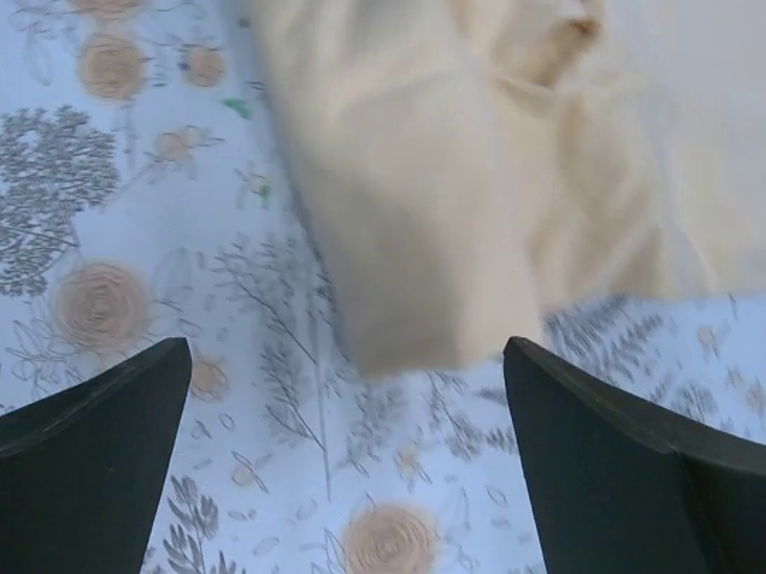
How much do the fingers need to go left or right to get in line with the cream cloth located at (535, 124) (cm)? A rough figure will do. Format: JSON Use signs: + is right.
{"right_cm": 9}

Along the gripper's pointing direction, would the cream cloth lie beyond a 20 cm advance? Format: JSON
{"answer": false}

